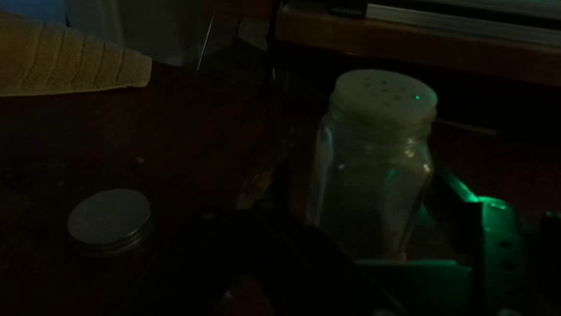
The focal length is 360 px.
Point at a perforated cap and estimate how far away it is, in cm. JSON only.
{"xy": [385, 101], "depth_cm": 13.3}
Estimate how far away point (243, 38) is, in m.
2.74
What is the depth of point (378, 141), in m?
0.13
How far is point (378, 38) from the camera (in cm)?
34.9
